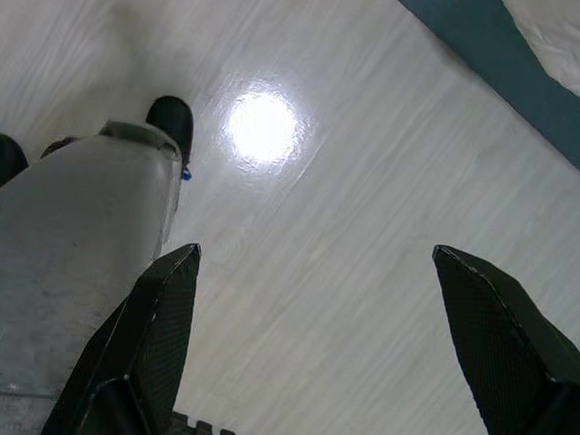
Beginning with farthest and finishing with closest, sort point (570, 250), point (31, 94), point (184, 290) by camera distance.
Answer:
point (570, 250)
point (31, 94)
point (184, 290)

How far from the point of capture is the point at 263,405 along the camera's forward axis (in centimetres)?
77.3

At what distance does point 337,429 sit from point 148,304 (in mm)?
848

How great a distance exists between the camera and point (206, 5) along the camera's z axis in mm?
542

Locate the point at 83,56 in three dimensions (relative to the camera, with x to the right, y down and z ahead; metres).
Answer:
(-0.290, -0.226, 0.544)

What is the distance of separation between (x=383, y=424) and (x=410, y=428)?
0.061m

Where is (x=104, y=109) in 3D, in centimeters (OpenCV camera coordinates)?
(-27.0, -15.7, 57.0)

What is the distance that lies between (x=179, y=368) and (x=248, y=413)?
0.768 m

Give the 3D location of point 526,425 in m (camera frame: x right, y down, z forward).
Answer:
(0.043, 0.038, 0.073)

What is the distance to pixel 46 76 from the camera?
1.798 feet

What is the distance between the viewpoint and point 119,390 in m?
0.067

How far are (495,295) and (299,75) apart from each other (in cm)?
55.3

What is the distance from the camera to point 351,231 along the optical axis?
2.227ft

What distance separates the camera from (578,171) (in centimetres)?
69.1

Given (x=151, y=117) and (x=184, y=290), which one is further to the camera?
(x=151, y=117)

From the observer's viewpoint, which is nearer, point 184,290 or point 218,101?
point 184,290

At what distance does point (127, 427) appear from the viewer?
0.072 metres

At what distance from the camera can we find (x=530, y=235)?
72.1 centimetres

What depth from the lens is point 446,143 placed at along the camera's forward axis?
647mm

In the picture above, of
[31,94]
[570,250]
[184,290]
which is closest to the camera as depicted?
[184,290]

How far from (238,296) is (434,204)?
0.372m

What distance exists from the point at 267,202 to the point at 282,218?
38 mm
